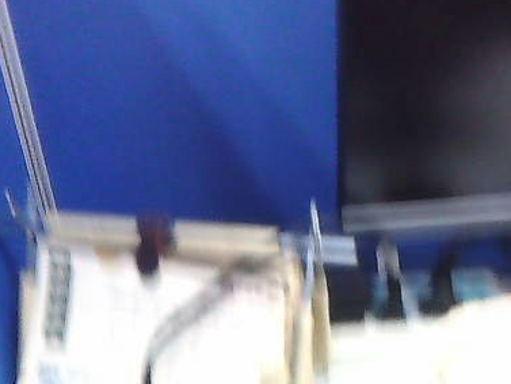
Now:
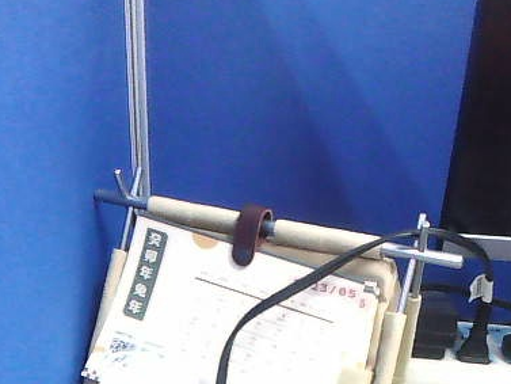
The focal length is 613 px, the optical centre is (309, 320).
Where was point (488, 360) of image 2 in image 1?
[405, 319]
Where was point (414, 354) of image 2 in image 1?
[335, 322]
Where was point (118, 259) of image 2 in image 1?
[26, 282]
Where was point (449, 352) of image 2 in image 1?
[368, 313]
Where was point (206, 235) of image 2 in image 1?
[109, 248]
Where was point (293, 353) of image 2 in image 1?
[212, 354]
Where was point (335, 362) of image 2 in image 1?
[253, 358]
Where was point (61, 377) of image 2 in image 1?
out of view
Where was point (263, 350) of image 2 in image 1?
[183, 355]
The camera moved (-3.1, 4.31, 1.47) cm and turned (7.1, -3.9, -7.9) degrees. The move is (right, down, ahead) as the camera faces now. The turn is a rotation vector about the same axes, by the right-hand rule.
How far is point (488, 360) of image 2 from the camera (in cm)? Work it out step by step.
In image 1: (405, 319)
Lens distortion: small
Corrected for the turn = (405, 319) rotated by (-7.1, 3.9, 7.9) degrees = (443, 412)
Parallax in y = 412 - 360 = 52 px
Pixels from centre = 412 - 320 = 92 px
Depth = (focal length × move down - pixels from centre × move ahead) / parallax = (613 × 4.31 - 92 × 1.47) / 52 = (2642.03 - 135.24) / 52 = 2506.79 / 52 = 48.2 cm
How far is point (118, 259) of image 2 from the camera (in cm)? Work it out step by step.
In image 1: (26, 282)
Lens distortion: small
Corrected for the turn = (26, 282) rotated by (-7.1, 3.9, 7.9) degrees = (78, 323)
Parallax in y = 323 - 259 = 64 px
Pixels from centre = 323 - 320 = 3 px
Depth = (focal length × move down - pixels from centre × move ahead) / parallax = (613 × 4.31 - 3 × 1.47) / 64 = (2642.03 - 4.41) / 64 = 2637.62 / 64 = 41.2 cm
